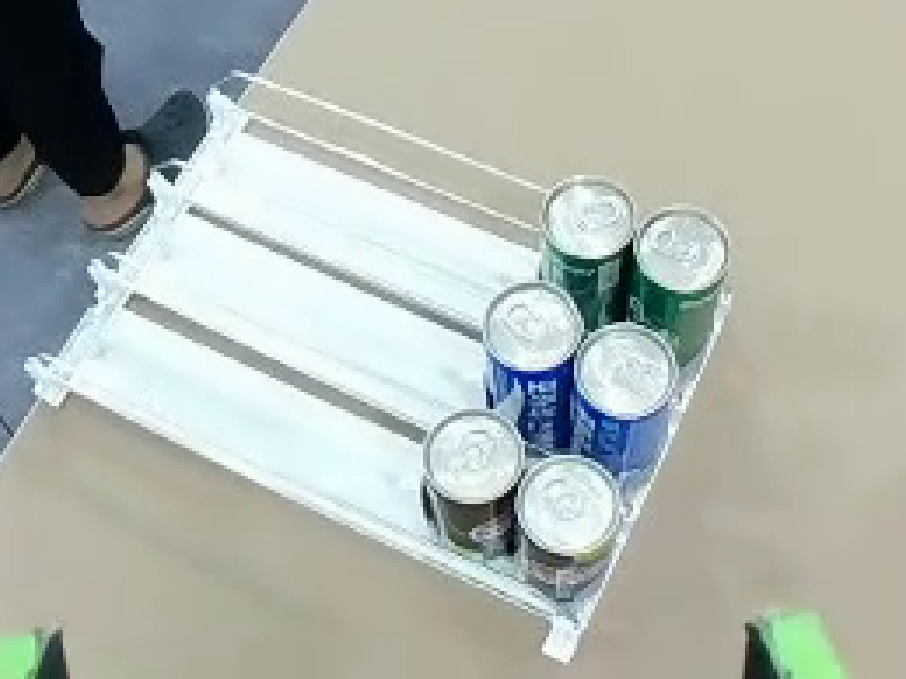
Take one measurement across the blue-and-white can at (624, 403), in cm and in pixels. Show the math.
Physical span ≈ 4.8 cm
Edge pixels: (580, 397), (673, 410)
Apparent span = sqrt((673 - 580)^2 + (410 - 397)^2) = 94 px
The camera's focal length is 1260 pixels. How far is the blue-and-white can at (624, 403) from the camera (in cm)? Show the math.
Depth = focal length * physical span / apparent span = 1260 * 4.8 / 94 = 64.3 cm
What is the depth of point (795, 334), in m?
0.778
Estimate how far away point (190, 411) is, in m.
0.778
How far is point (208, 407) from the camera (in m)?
0.779
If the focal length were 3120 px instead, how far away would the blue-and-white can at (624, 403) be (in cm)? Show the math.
Depth = focal length * physical span / apparent span = 3120 * 4.8 / 94 = 159.3 cm
